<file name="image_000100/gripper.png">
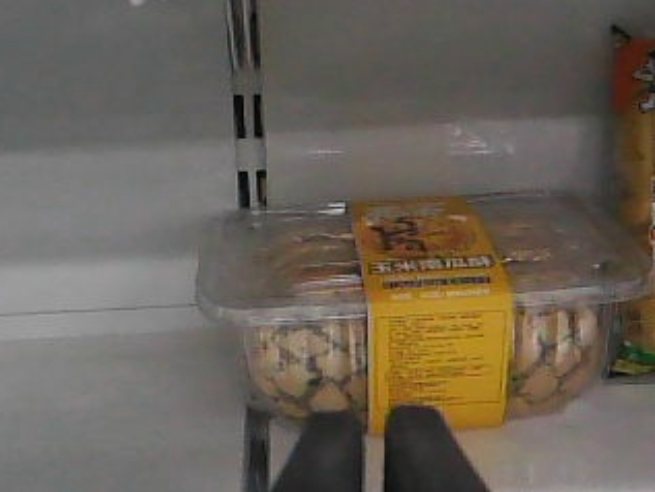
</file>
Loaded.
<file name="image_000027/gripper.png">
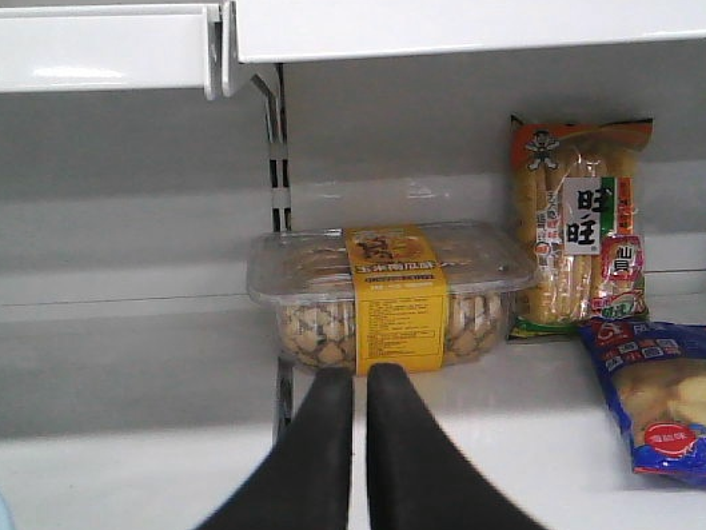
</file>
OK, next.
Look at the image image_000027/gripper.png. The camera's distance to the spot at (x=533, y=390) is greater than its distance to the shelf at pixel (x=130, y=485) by 8 centimetres.
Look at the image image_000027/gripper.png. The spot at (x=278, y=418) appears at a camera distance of 52 centimetres.
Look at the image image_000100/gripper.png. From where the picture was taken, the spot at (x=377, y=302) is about 50 centimetres away.
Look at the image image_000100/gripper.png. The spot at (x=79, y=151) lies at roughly 63 centimetres from the camera.
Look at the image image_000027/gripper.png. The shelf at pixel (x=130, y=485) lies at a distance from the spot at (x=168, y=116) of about 33 centimetres.
